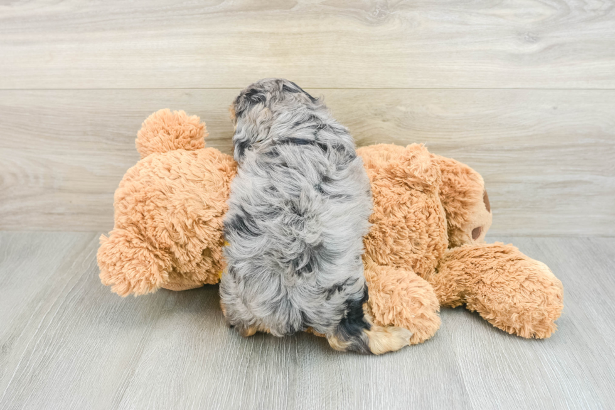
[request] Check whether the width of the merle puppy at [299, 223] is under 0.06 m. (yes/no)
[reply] No
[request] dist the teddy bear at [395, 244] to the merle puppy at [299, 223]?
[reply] Approximately 0.117 m
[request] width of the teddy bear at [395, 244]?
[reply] Approximately 0.165 m
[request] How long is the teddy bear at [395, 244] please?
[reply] Approximately 0.429 m
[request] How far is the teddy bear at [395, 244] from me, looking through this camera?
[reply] Approximately 0.525 m
